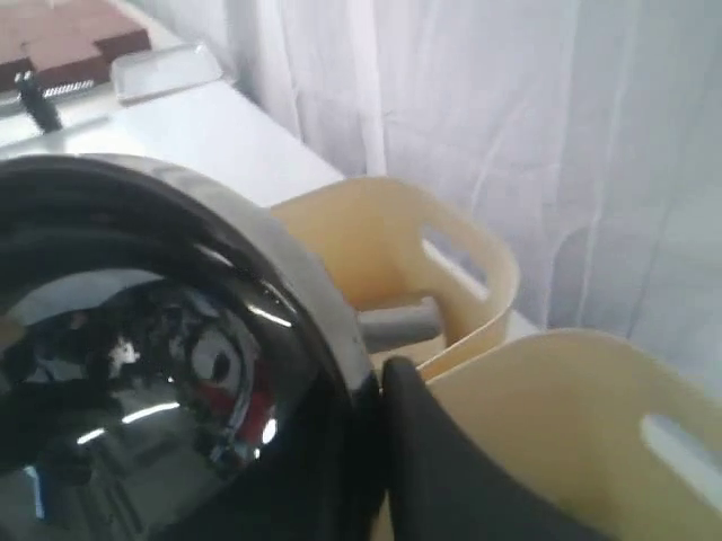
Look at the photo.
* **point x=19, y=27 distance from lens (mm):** 1264
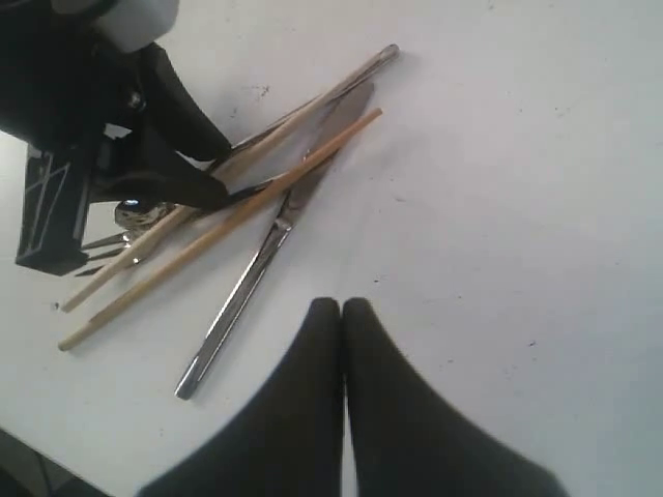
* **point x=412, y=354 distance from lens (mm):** 263
